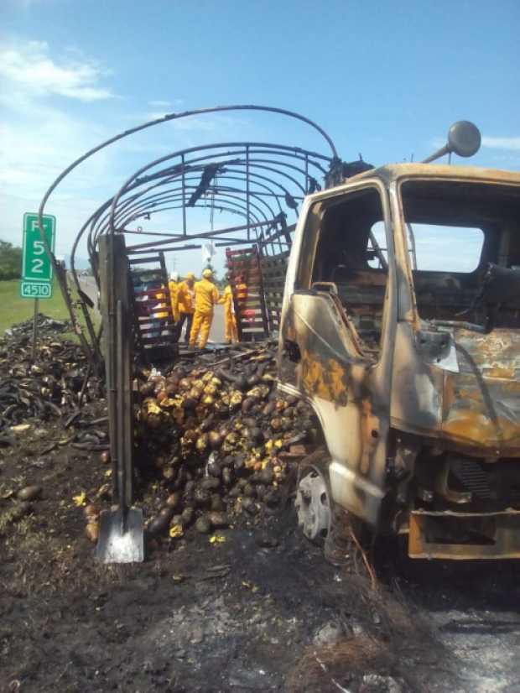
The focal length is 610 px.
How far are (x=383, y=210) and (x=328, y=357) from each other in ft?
3.33

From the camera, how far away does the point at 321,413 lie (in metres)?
4.15

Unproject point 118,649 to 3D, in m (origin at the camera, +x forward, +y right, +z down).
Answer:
(3.43, -0.80, 1.71)

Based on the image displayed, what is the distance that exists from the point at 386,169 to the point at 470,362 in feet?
4.58

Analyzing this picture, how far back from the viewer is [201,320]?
14062 millimetres

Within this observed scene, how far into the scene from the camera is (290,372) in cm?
479

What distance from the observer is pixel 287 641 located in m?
3.54

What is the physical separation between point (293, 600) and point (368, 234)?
9.22ft

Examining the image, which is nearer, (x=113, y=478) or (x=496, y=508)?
(x=496, y=508)

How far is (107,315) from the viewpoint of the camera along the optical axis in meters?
5.13

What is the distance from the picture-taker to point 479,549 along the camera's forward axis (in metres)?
3.40

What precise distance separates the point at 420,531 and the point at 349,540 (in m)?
0.83

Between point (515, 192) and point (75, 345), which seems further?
point (75, 345)

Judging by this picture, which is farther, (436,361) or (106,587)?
(106,587)

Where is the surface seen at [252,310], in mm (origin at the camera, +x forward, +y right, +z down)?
(10055, -131, -588)

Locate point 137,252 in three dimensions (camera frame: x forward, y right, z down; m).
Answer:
(8.30, -1.66, -1.27)

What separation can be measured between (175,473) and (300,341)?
203cm

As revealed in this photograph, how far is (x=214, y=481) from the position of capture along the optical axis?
17.9 feet

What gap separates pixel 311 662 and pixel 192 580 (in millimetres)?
1235

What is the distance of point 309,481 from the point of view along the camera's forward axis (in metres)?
4.61

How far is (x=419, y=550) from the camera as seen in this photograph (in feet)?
11.1

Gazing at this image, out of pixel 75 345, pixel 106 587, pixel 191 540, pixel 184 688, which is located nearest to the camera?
pixel 184 688

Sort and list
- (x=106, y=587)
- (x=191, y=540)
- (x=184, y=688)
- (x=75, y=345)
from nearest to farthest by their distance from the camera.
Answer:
(x=184, y=688), (x=106, y=587), (x=191, y=540), (x=75, y=345)
